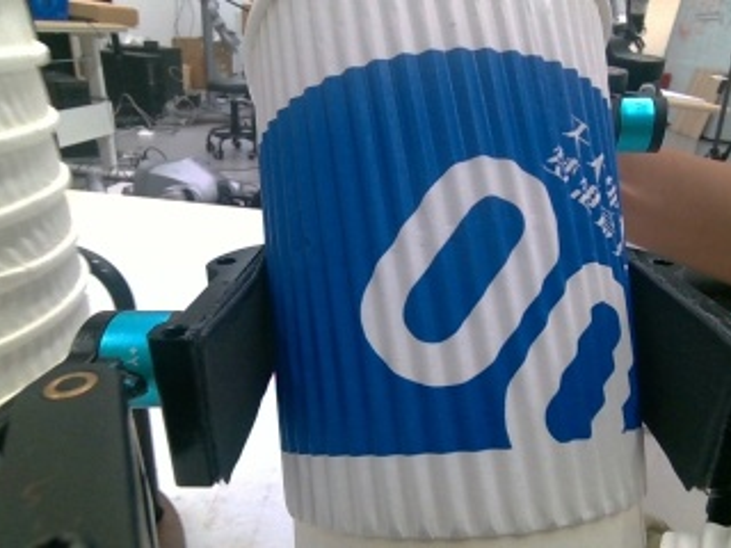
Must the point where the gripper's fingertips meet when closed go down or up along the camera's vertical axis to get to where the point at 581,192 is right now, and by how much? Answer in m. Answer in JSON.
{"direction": "up", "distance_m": 0.020}

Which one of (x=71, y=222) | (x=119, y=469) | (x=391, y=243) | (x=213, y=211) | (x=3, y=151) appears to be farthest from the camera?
(x=213, y=211)

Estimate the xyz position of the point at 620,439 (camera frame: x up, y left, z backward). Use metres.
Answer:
(-0.025, -0.039, -0.074)

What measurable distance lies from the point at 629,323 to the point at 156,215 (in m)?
0.553

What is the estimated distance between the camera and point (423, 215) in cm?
7.3

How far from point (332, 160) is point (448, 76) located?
0.022 metres

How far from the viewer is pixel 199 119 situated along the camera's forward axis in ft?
11.930

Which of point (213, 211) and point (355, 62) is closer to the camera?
point (355, 62)

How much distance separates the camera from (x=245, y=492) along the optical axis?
0.238m

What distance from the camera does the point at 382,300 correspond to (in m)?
0.073

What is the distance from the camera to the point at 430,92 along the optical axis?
0.074m

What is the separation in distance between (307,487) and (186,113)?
3962 mm

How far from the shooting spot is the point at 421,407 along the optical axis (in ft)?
0.236

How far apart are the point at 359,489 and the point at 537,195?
5.2 centimetres

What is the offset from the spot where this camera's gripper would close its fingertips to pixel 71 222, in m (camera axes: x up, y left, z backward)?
(0.021, 0.095, -0.024)

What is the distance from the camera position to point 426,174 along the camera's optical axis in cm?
7.4

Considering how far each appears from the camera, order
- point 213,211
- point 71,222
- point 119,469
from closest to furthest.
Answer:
point 119,469, point 71,222, point 213,211

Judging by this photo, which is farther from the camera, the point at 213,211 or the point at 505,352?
the point at 213,211

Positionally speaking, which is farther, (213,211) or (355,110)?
(213,211)

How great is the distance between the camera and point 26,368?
0.122 metres

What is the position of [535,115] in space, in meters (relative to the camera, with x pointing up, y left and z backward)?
(0.024, -0.026, -0.074)

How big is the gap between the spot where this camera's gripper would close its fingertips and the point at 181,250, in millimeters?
406

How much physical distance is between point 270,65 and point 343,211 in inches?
1.23

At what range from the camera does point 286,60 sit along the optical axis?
0.082m

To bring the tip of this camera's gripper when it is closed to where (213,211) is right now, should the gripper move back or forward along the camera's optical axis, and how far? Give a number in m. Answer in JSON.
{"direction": "forward", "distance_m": 0.468}

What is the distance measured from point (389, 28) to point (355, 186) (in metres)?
0.025

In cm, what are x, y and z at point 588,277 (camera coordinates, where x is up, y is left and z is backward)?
(-0.1, -3.4, -7.4)
